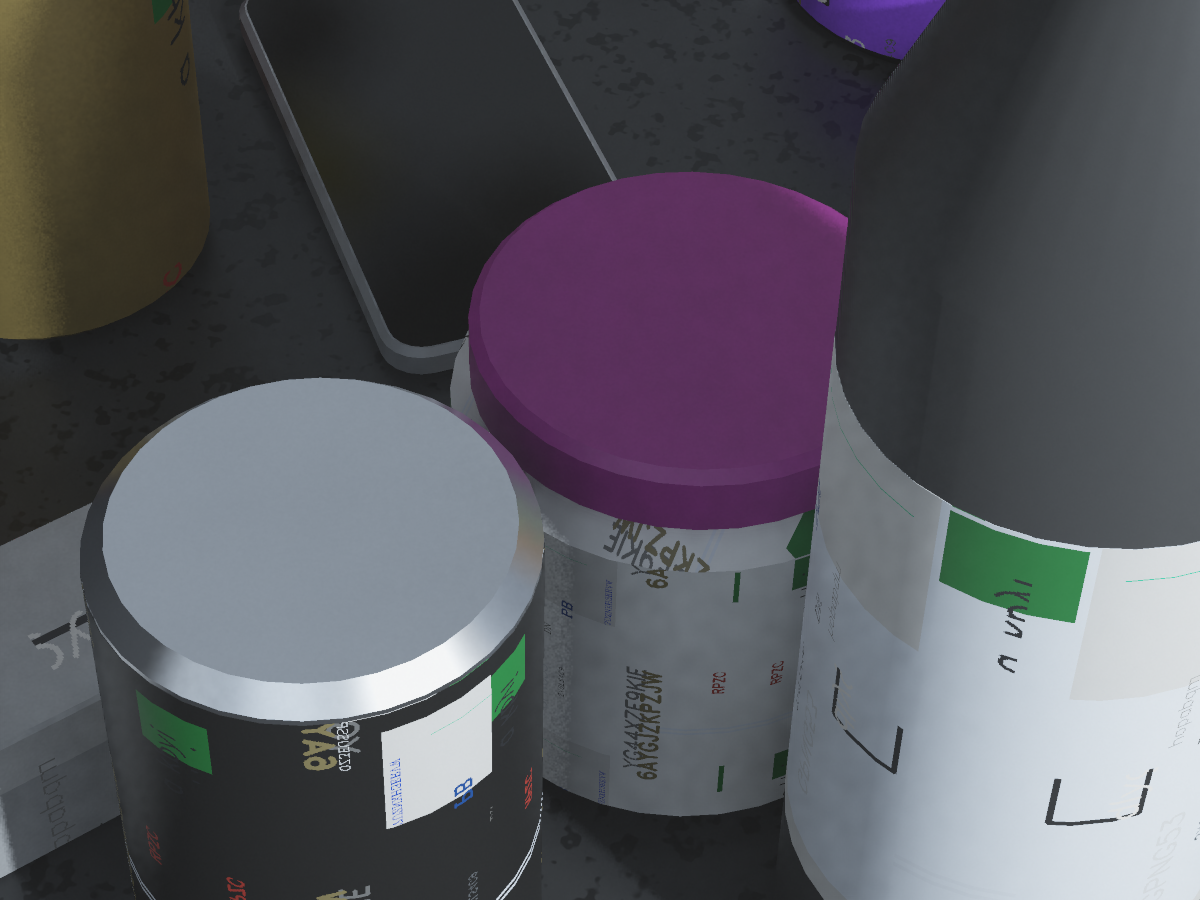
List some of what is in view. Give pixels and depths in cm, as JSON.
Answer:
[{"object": "can", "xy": [321, 650], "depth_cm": 42.7}]

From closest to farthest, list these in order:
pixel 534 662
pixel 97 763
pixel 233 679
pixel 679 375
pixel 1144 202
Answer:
1. pixel 1144 202
2. pixel 233 679
3. pixel 534 662
4. pixel 679 375
5. pixel 97 763

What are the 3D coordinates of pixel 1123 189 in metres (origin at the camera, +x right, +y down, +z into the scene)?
(0.067, -0.033, 0.357)

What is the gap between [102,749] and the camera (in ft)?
1.72

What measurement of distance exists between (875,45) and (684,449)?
25.2cm

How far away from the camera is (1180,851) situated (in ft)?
1.49

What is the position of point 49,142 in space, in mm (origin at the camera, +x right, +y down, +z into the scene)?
(-115, -64, 586)

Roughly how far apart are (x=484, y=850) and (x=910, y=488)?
11.0cm

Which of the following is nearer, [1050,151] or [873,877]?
[1050,151]

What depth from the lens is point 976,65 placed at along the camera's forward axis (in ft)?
1.20

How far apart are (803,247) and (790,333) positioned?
0.076ft

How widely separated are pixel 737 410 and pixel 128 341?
19.7 cm

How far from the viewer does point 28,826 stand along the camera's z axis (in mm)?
524

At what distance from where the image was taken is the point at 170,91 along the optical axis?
604 millimetres

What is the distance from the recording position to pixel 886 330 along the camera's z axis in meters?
0.39

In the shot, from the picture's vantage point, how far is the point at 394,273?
638mm

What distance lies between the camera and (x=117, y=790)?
47.5 centimetres

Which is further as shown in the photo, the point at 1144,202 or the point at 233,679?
the point at 233,679
